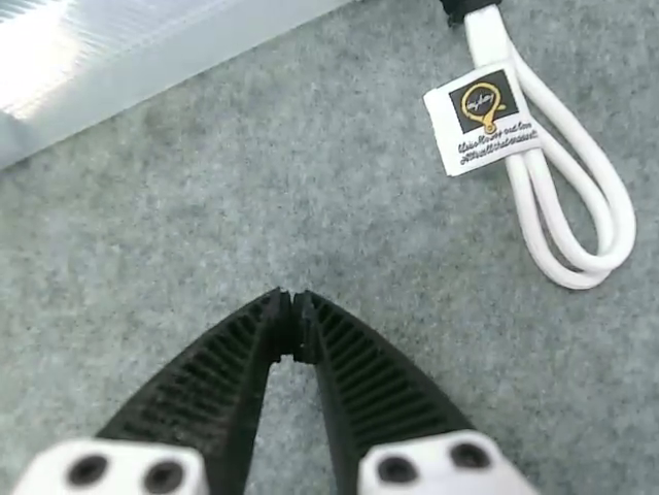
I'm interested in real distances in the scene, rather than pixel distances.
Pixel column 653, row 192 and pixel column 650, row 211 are 0.6 cm apart.
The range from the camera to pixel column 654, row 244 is 14.1 cm.
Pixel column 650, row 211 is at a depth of 14.2 cm.
